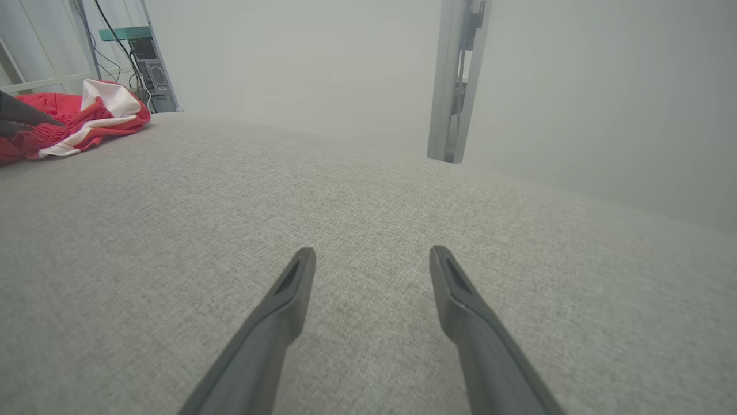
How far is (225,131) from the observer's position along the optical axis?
329 millimetres

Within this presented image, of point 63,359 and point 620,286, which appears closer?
point 63,359

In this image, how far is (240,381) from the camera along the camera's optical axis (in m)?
0.06

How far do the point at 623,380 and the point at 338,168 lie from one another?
0.21 m

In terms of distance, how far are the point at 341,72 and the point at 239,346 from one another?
658mm

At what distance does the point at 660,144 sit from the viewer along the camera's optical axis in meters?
0.40

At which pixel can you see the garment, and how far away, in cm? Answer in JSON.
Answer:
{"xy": [86, 117], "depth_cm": 29.4}

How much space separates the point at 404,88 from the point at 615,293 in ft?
1.74

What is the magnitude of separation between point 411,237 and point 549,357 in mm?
81

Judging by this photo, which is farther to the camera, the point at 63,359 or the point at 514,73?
the point at 514,73

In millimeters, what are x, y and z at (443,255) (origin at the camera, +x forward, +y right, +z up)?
(98, 26, -9)

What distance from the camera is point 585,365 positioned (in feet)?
0.32

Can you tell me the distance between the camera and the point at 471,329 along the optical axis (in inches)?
2.88

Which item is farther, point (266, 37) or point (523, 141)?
point (266, 37)

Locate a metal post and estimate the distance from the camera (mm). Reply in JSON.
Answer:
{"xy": [458, 80], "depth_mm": 511}

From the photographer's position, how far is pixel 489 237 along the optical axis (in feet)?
0.52

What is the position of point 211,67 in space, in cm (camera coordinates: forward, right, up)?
(82.4, -45.9, 47.5)

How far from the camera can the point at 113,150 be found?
0.915ft

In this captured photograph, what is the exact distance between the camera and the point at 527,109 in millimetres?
473
